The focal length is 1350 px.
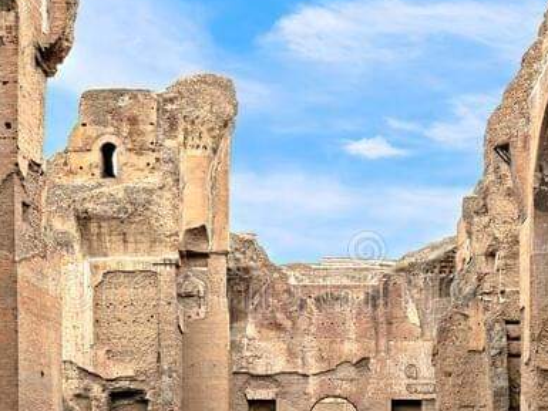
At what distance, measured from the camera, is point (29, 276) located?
19.4 metres

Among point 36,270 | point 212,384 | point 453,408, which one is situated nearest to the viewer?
point 36,270

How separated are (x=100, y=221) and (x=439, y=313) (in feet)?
51.3

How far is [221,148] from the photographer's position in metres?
38.7

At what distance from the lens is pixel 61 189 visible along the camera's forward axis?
113ft

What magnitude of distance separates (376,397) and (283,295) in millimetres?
4713

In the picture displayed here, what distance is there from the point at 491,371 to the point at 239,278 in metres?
18.5

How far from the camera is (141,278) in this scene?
33974mm

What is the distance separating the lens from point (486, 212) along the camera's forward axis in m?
31.8

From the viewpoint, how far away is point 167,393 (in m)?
33.1

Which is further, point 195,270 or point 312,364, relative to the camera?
point 312,364

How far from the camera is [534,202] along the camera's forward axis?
2499 centimetres

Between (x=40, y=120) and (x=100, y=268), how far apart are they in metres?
13.7

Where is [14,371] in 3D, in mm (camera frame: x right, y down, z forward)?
(-3608, 2318, 18716)

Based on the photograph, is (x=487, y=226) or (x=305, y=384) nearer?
(x=487, y=226)

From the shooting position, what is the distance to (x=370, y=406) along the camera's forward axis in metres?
45.8

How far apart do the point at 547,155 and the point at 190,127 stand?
1482 cm

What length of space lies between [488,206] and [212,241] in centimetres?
1000

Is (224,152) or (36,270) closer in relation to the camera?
(36,270)

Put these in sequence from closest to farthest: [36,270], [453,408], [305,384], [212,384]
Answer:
[36,270]
[453,408]
[212,384]
[305,384]

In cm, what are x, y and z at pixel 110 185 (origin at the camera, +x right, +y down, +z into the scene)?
(-420, -51, 3474)

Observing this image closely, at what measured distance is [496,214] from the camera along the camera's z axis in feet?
98.0

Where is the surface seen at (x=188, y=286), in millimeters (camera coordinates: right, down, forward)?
(-2341, 2224, 36962)
